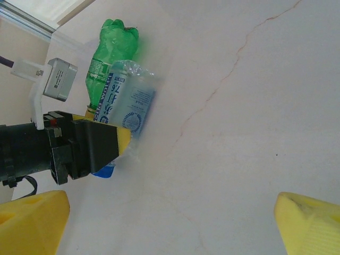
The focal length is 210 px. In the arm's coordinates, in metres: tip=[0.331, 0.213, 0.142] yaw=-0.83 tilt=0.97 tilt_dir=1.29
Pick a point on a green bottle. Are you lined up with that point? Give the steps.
Green bottle: pixel (109, 47)
Where the gripper would land if lowered vertically: (255, 199)
Gap right in the image ≈ -0.170 m
Gap up in the image ≈ 0.211 m
Image right, in the arm's axes = (cos(yaw), sin(yaw)) = (cos(-0.83), sin(-0.83)) = (0.675, -0.738)
Image up, in the arm's axes = (-sin(yaw), cos(yaw)) = (0.738, 0.675)
Move = gap right × image right + gap up × image up = -0.170 × (0.675, -0.738) + 0.211 × (0.738, 0.675) = (0.041, 0.268) m
New position = tip + move = (0.331, 0.213) + (0.041, 0.268) = (0.372, 0.481) m
Distance to move = √(0.041² + 0.268²) = 0.271 m
Lined up (within 0.02 m)? 0.271 ≥ 0.02, so no
